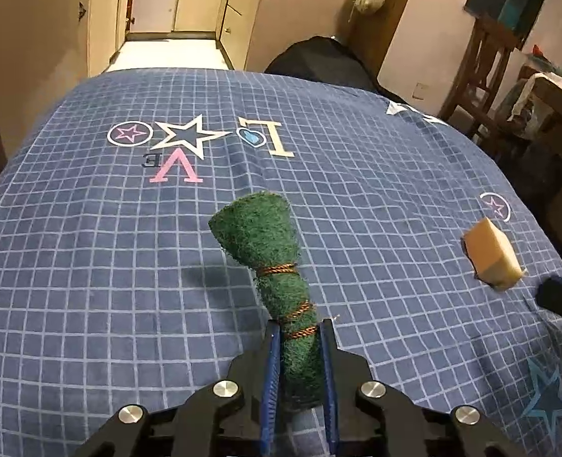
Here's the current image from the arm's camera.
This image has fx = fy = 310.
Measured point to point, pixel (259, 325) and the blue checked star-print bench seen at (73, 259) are 4.3 inches apart.
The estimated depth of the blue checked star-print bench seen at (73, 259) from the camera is 5.6 inches.
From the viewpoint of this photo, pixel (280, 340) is 4.2 inches away.
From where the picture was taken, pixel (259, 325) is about 5.7 inches away.
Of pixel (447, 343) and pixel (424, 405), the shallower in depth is pixel (424, 405).
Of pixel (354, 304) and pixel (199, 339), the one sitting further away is pixel (354, 304).
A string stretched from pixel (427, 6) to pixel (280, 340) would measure 64.4 inches.
